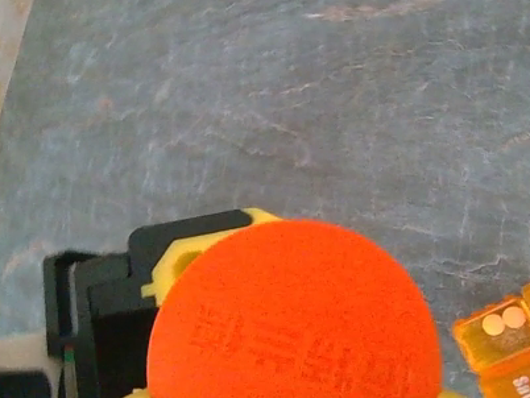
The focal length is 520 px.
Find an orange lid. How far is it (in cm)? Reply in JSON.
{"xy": [294, 367], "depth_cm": 8.2}
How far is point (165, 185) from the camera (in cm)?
41.8
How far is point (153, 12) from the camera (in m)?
0.441
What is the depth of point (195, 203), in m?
0.399
